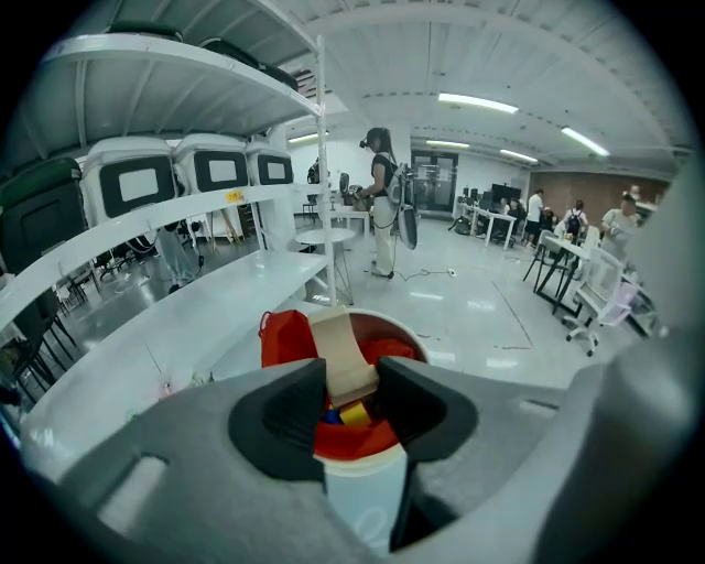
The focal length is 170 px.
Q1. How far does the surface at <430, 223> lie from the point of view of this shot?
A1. 188.7 inches

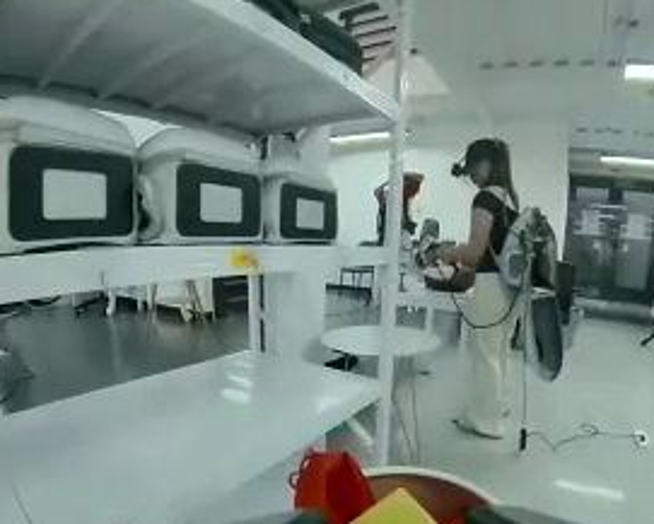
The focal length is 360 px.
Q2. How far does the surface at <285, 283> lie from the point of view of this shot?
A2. 56.4 inches

